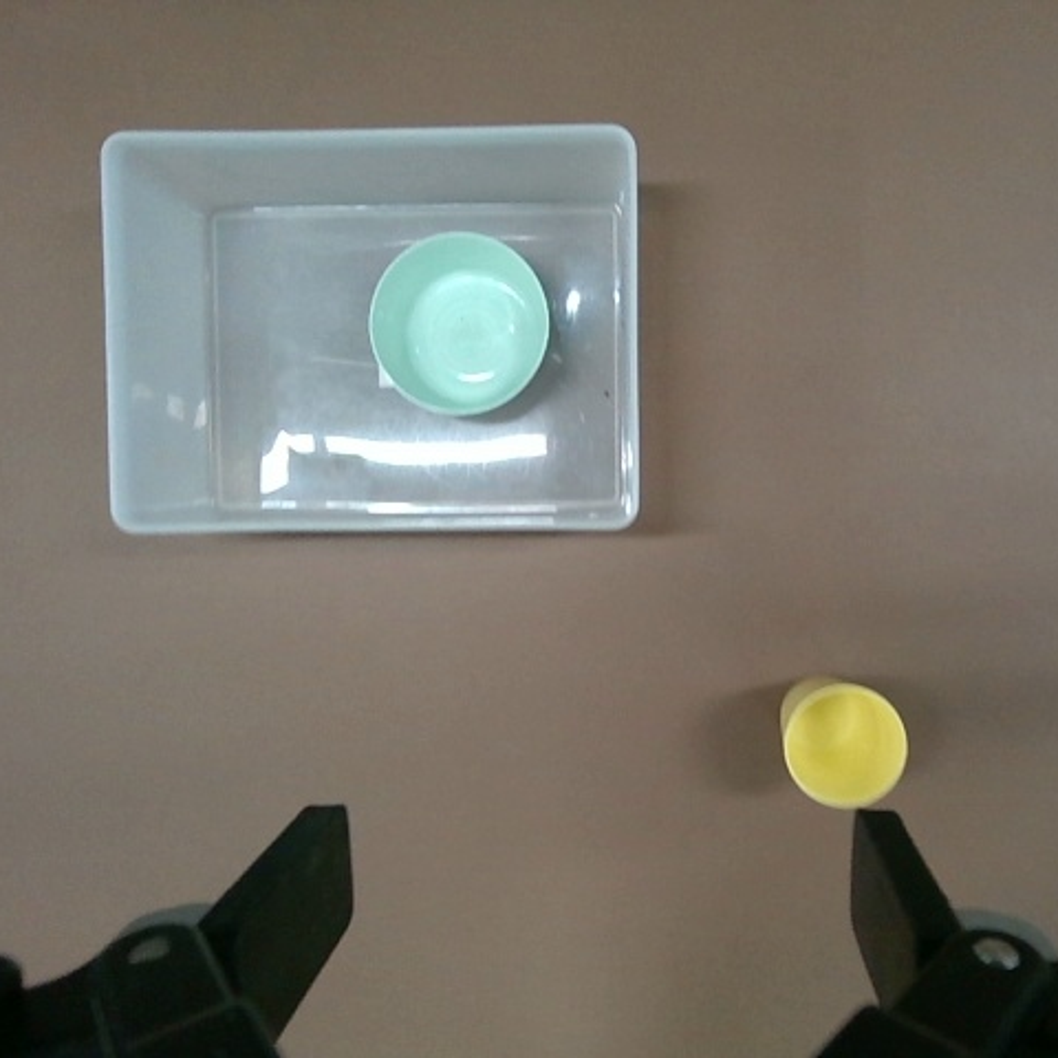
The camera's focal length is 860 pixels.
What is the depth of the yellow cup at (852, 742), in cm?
54.1
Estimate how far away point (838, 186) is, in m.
0.605
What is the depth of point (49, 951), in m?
0.621
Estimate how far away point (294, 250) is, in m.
0.606
